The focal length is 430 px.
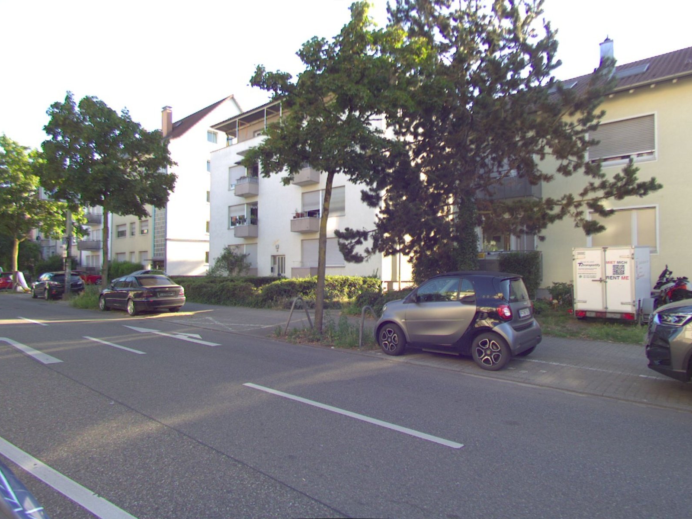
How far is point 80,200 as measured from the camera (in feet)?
61.8

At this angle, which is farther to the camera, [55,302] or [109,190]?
[55,302]

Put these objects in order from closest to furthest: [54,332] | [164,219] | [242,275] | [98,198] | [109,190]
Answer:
[54,332], [109,190], [98,198], [242,275], [164,219]

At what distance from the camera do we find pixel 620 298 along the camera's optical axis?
408 inches

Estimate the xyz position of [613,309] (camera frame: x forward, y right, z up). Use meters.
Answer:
(10.48, 6.44, -1.18)

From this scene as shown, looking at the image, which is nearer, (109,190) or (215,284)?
(109,190)

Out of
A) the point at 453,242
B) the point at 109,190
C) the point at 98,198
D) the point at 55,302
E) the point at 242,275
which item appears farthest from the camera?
the point at 242,275

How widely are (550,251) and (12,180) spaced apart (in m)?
33.0

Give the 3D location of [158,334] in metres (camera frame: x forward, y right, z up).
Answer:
(10.82, -4.71, -1.82)

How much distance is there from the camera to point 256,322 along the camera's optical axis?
13278 millimetres

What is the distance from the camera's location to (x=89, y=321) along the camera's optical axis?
13101mm

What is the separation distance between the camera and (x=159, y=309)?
14.7 meters

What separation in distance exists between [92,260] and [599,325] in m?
51.2

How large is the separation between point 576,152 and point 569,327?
14.0 feet

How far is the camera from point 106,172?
16.1m

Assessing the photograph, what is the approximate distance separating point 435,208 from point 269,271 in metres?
16.4

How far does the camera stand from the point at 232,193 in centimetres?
3130

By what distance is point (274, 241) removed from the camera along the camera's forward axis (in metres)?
28.0

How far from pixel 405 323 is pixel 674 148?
1287 cm

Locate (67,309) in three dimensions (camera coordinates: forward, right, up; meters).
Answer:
(18.32, -11.90, -2.05)

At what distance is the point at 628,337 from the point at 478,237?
532 cm

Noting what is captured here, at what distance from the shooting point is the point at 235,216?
31180 millimetres

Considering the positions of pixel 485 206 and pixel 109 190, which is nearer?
pixel 485 206
